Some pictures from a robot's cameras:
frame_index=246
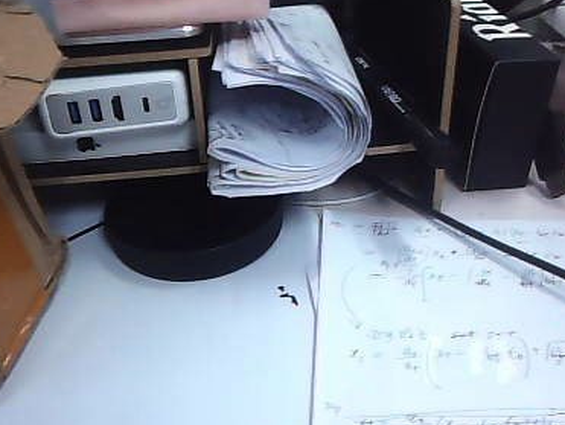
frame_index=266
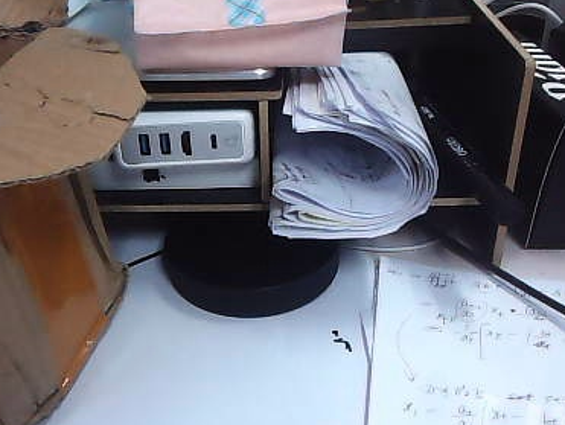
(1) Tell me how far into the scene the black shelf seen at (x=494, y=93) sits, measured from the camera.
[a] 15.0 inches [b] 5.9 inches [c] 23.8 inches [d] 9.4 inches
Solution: a
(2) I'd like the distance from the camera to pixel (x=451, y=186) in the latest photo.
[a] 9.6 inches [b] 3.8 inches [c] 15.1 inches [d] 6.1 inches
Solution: c
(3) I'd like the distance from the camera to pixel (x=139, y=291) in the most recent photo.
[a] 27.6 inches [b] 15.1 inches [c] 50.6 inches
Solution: b
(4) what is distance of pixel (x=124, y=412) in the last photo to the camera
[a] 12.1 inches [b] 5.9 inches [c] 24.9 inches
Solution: a
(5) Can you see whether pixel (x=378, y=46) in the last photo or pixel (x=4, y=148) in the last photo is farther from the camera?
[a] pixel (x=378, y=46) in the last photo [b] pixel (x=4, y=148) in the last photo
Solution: a
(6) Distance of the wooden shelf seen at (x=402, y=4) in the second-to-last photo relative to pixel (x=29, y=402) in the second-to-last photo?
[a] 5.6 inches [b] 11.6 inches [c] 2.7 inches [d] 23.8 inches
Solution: b
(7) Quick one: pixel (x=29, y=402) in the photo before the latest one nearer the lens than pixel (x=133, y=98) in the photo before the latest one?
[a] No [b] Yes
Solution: b
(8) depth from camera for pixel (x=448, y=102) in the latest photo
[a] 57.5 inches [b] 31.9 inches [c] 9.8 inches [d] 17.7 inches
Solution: d
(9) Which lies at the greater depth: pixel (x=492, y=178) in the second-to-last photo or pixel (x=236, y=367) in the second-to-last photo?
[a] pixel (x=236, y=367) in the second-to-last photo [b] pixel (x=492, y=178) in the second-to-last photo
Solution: b
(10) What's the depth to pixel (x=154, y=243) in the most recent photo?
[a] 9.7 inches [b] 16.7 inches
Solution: b
